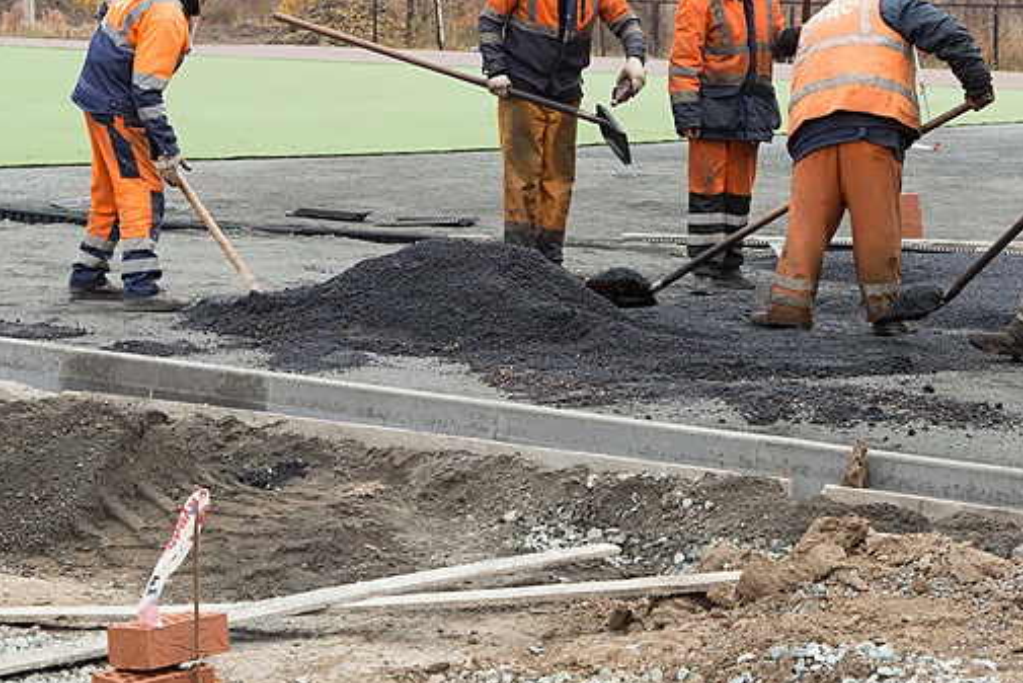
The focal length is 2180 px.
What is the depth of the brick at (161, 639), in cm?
442.2
